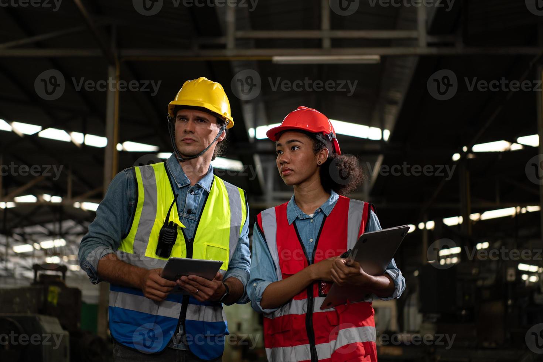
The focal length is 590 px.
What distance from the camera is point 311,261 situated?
8.77ft

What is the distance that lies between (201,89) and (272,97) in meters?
10.4

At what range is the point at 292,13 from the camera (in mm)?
10219

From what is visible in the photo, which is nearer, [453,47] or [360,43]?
[453,47]

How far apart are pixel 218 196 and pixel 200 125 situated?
15.1 inches

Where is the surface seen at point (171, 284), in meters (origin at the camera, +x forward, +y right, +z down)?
(2.51, -0.43, 0.45)

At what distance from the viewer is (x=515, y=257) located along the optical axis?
34.0 ft

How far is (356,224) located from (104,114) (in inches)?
454

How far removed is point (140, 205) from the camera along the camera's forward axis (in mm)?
2771

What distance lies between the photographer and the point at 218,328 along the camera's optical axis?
274cm

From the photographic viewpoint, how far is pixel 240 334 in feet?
54.3

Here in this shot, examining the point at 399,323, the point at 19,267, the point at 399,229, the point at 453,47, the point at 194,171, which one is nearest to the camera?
the point at 399,229

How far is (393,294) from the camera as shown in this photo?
2674 millimetres

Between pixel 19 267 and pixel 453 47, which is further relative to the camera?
pixel 19 267

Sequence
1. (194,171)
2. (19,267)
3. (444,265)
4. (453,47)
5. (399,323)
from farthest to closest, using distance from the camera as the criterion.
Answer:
(19,267) → (399,323) → (444,265) → (453,47) → (194,171)

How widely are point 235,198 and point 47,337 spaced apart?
3.42 metres

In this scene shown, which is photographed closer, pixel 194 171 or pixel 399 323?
pixel 194 171

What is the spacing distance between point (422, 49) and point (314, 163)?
6.43 m

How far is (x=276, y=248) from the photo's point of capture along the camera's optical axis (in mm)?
2746

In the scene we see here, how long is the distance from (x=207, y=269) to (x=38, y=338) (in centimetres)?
369

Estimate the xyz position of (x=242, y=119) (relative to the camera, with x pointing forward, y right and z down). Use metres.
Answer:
(11.98, -0.59, -1.25)

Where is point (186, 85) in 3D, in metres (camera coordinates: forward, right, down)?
(3.13, -0.45, -0.51)

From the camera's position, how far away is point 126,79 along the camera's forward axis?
11.0m
